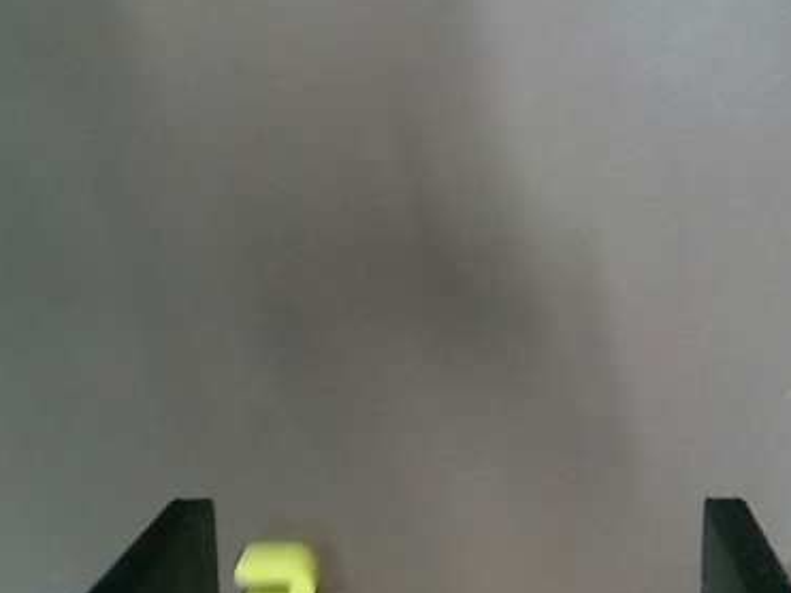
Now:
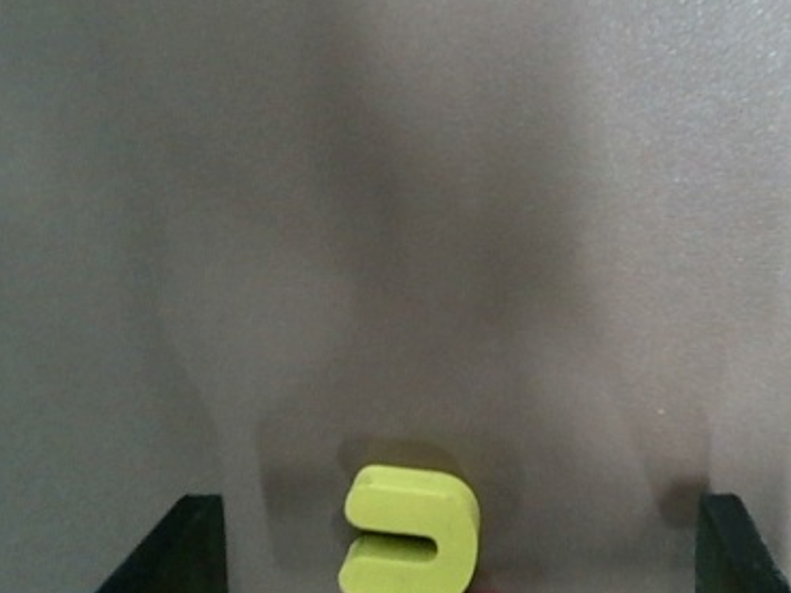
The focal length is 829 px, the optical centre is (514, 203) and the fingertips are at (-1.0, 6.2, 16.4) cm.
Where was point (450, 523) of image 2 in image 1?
[298, 578]
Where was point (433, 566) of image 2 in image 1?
out of view
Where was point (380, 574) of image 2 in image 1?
out of view
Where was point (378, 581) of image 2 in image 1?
out of view
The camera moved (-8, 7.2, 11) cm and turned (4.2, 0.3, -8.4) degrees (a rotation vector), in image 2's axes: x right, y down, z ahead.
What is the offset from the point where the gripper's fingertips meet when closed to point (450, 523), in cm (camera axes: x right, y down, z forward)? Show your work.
In image 1: (298, 578)
Lens distortion: small
With the camera's turn undone = (298, 578) rotated by (-4.2, -0.3, 8.4) degrees = (227, 616)
Parallax in x = 227 - 450 = -223 px
Pixels from centre = 227 - 514 = -287 px
Depth = (focal length * move right - pixels from centre * move ahead) / parallax = (829 * (-8) - (-287) * 11) / (-223) = (-6632 - (-3157)) / (-223) = -3475 / (-223) = 15.6 cm
Right of the camera = (x - centre x) * depth / focal length = (450 - 514) * 15.6 / 829 = -1.2 cm
Down from the camera = (y - centre y) * depth / focal length = (523 - 203) * 15.6 / 829 = 6.0 cm
Offset = (right, down, depth) - fingertips = (-1.2, 6.0, 15.6) - (-1.0, 6.2, 16.4) = (-0.2, -0.2, -0.8) cm
Is that point where the fingertips would close? yes
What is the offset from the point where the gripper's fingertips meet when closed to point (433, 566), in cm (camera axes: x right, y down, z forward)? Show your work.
In image 1: out of view, so can't triangulate
Depth by eye ≈ 14.8 cm
Right of the camera = (x - centre x) * depth / focal length = (433 - 514) * 14.8 / 829 = -1.4 cm
Down from the camera = (y - centre y) * depth / focal length = (566 - 203) * 14.8 / 829 = 6.5 cm
Offset = (right, down, depth) - fingertips = (-1.4, 6.5, 14.8) - (-1.0, 6.2, 16.4) = (-0.4, 0.3, -1.6) cm
Is that point where the fingertips would close? yes
